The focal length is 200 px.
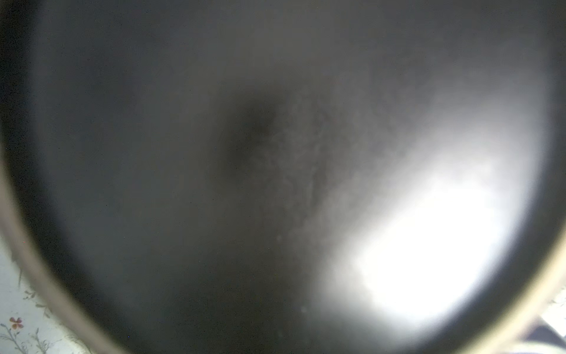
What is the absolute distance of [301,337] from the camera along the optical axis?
0.034 metres
